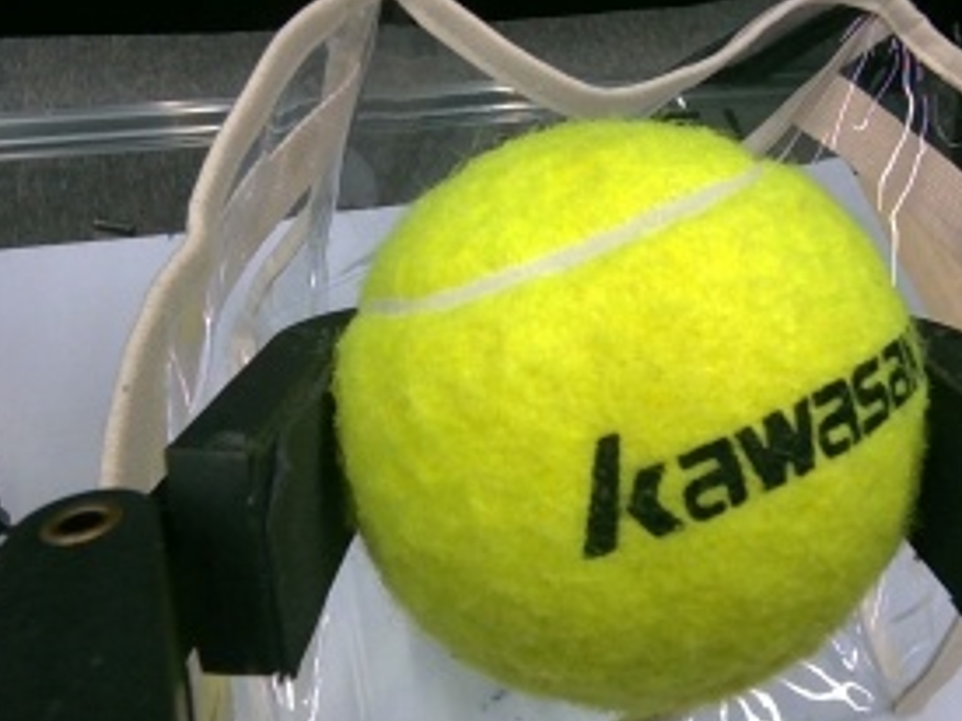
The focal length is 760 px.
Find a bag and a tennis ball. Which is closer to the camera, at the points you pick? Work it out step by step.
Bag: at (848, 92), depth ≈ 29.9 cm
Tennis ball: at (631, 393), depth ≈ 6.7 cm
Depths: 6.7 < 29.9
Closer: tennis ball
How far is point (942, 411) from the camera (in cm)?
8.4
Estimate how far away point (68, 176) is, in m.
1.166
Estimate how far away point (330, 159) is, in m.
0.218
